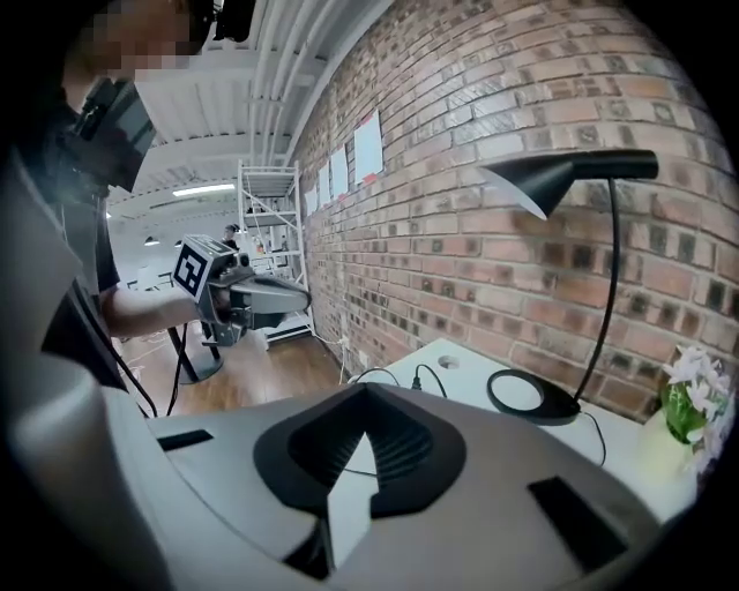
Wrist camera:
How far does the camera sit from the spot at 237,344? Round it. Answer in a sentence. The spot at 237,344 appears at a camera distance of 179cm.
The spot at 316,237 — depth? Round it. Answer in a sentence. The spot at 316,237 appears at a camera distance of 138cm.
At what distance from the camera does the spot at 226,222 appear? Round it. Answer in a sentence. The spot at 226,222 appears at a camera distance of 311cm.
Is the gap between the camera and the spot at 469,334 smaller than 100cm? yes
